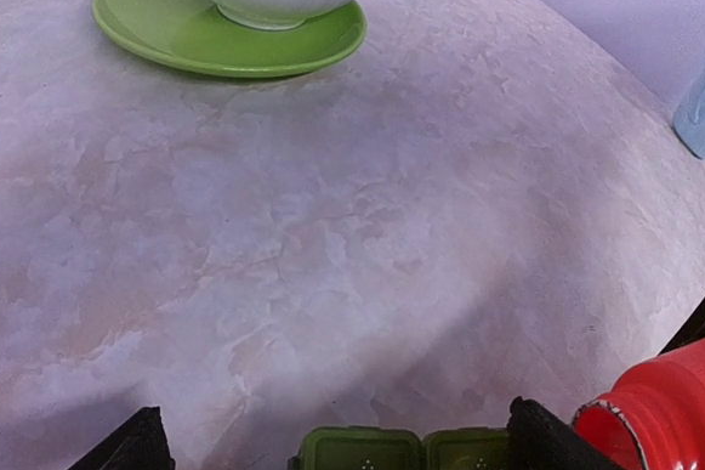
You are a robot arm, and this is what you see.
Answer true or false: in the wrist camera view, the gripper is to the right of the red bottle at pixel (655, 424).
false
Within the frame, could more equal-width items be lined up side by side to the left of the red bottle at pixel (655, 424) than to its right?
yes
